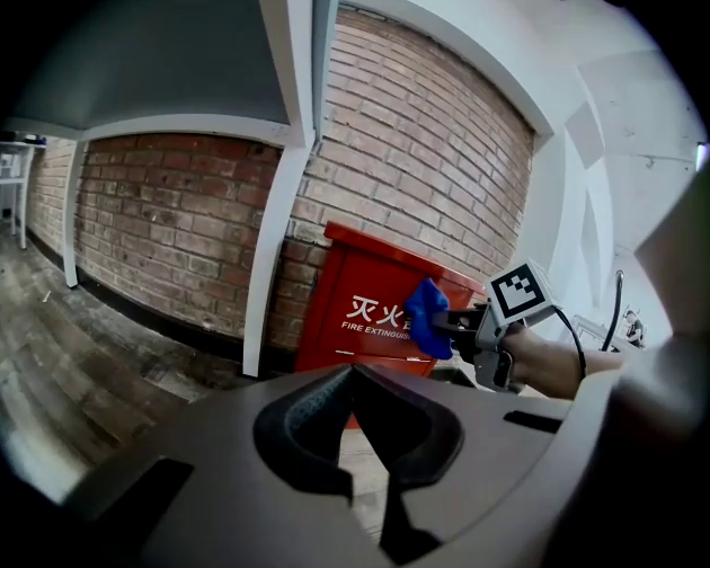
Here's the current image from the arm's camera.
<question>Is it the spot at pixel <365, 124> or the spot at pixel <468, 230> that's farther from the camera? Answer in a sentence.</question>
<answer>Of the spot at pixel <365, 124> and the spot at pixel <468, 230>, the camera is farther from the spot at pixel <468, 230>.</answer>
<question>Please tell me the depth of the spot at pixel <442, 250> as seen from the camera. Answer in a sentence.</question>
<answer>Looking through the camera, the spot at pixel <442, 250> is about 556mm away.</answer>
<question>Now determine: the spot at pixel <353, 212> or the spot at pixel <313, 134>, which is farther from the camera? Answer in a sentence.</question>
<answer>Given the spot at pixel <353, 212> and the spot at pixel <313, 134>, the farther one from the lens is the spot at pixel <353, 212>.</answer>
